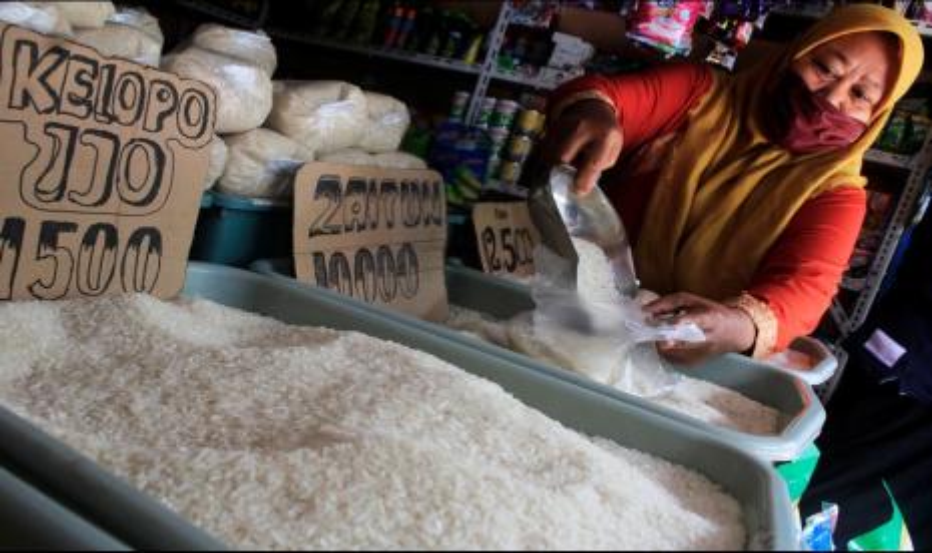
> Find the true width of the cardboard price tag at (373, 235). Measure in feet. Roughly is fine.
1 foot
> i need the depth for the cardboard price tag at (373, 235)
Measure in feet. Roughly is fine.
6 feet
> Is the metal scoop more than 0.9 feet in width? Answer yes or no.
no
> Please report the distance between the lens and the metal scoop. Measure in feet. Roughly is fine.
5 feet
